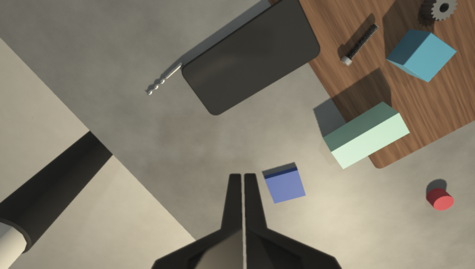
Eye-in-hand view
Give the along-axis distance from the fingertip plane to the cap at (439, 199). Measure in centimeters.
Roughly 19.6 centimeters.
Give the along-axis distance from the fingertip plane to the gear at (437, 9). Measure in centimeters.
Roughly 20.3 centimeters.
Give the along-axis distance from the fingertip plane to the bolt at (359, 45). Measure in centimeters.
Roughly 21.5 centimeters.
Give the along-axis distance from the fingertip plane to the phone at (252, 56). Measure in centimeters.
Roughly 21.7 centimeters.
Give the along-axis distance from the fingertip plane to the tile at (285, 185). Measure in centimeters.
Roughly 21.1 centimeters.
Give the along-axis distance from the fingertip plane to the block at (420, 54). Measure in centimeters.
Roughly 18.5 centimeters.
